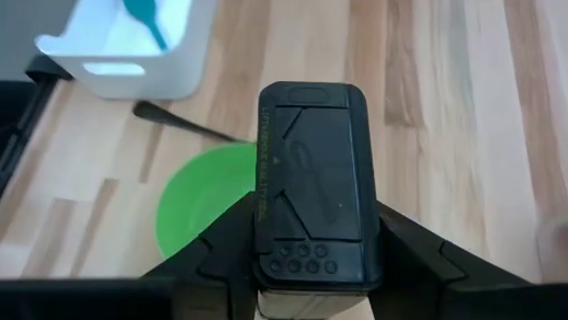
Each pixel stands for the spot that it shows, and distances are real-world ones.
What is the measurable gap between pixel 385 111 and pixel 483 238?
0.14 m

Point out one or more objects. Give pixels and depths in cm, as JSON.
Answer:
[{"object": "bowl", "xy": [201, 201], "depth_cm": 32.5}]

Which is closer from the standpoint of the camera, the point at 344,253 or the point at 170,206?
the point at 344,253

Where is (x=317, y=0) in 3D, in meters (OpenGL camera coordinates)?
(0.040, 0.193, -0.424)

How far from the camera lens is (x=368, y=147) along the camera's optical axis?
0.305 ft

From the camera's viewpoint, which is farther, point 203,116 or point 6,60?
point 6,60

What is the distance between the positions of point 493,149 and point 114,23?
44.1 cm

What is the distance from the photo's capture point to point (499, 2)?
0.41 meters

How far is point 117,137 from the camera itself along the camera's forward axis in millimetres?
364

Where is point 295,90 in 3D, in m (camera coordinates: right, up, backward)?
(0.003, 0.019, -0.099)

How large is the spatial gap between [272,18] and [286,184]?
0.38 metres

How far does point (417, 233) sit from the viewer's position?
0.08 metres

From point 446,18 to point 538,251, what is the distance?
0.26 m

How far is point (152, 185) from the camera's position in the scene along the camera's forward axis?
34.0 cm

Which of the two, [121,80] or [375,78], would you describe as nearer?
[121,80]

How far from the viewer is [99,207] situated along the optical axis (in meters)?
0.33

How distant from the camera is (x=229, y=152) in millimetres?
304

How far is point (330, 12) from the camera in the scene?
16.36 inches
